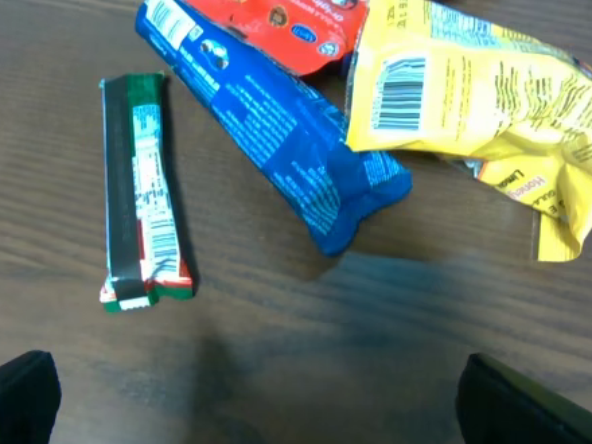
how far away is point 318,397 from the camera in this shot
Round it. Tell me briefly.
Estimated at 17 cm.
how about point 304,275, is it farther than 10 cm from the camera
Return a boolean.
True
I'd like to know how much farther point 67,162 is than point 312,363 from where the camera is. Round it. Tell me briefly.
by 4 cm
In this picture, how far from the camera is point 316,230? Round it. Tell me briefly.
Roughly 19 cm from the viewpoint.
What's the depth to point 269,291? Round it. Tell me briefly.
Roughly 19 cm from the viewpoint.
Camera-to-point 475,276 range? Round it. Tell me briefly.
About 20 cm.
